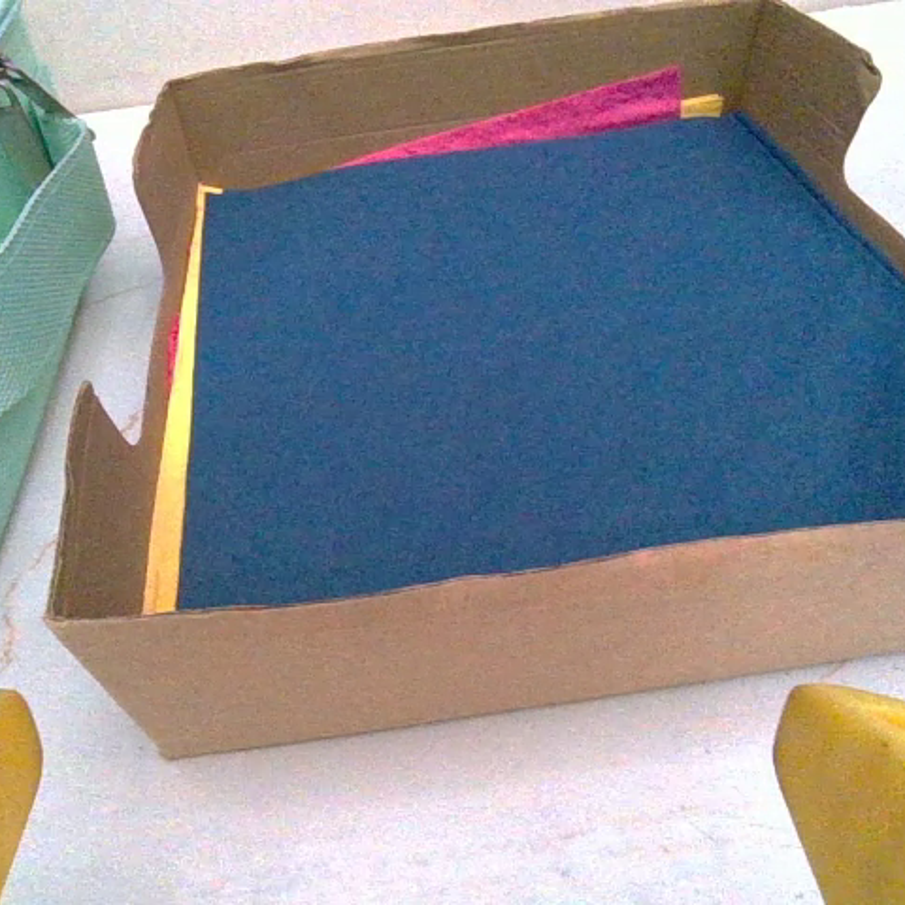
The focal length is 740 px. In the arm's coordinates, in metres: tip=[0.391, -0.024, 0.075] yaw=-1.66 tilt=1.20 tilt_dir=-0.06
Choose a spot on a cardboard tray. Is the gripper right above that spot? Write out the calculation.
Cardboard tray: at (221, 679)
Going straight down, the gripper lands at: (427, 860)
Error right in the image ~ -0.034 m
Error up in the image ~ 0.020 m
Image right, in the arm's axes = (cos(yaw), sin(yaw)) = (cos(-1.66), sin(-1.66)) = (-0.089, -0.996)
Image up, in the arm's axes = (-sin(yaw), cos(yaw)) = (0.996, -0.089)
Move = error right * image right + error up * image up = -0.034 * (-0.089, -0.996) + 0.020 * (0.996, -0.089) = (0.023, 0.032) m
Target = tip + move = (0.391, -0.024) + (0.023, 0.032) = (0.414, 0.008) m
Distance to move = sqrt(0.023**2 + 0.032**2) = 0.039 m
Lined up (within 0.02 m)? 0.039 >= 0.02, so no
